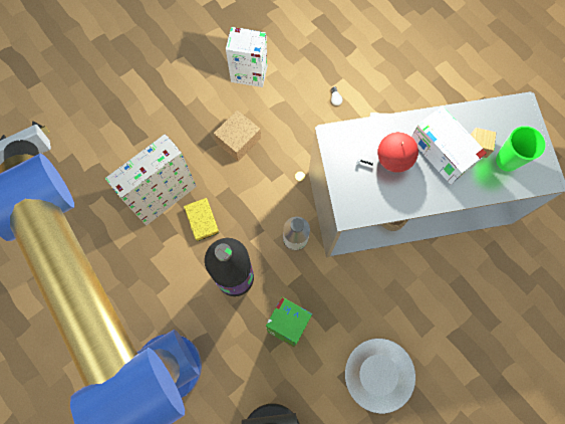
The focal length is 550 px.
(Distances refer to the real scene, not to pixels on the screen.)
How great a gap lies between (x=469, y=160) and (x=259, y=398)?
27.00 inches

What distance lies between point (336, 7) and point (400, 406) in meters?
1.052

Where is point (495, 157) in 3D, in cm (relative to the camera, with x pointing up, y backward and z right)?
(11.3, -110.8, 43.8)

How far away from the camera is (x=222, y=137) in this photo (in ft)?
4.394

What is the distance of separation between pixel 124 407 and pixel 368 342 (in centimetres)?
64.9

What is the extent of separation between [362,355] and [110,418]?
25.77 inches

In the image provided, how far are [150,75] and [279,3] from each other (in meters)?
0.416

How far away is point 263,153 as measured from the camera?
1394 millimetres

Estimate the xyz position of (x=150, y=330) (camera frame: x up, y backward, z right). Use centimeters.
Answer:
(-26.9, -127.5, -30.3)

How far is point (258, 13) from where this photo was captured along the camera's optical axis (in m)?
1.506

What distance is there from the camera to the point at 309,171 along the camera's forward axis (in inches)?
53.42

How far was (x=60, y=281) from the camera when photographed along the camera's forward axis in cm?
84.4

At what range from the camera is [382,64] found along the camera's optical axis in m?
1.466

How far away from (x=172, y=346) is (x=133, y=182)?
13.46 inches

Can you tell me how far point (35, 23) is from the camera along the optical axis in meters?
1.490

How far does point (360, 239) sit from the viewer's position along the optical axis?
52.21 inches

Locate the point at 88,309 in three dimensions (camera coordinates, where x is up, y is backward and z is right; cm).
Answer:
(-14.4, -82.5, -28.7)

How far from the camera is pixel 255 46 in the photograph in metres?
1.296
